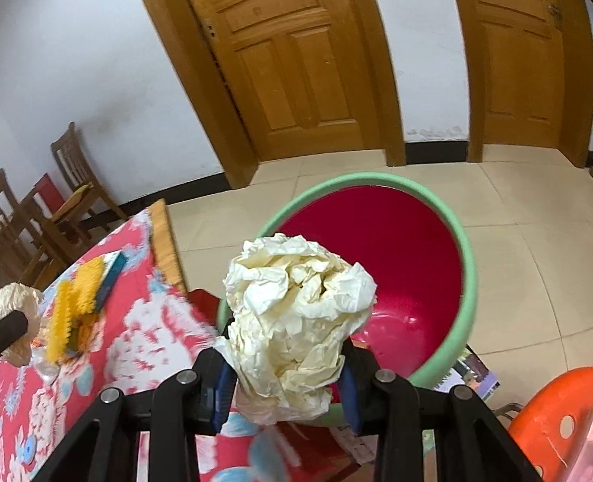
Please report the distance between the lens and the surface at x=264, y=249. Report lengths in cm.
It's roughly 9.9 centimetres from the lens.
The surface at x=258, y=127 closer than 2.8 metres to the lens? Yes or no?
Yes.
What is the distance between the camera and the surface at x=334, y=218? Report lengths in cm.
It's about 32.2 centimetres away.
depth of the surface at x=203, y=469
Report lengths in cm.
Its depth is about 11.2 centimetres.
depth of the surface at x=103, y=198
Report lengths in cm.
149.4 centimetres.
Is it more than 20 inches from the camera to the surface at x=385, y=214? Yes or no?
No.
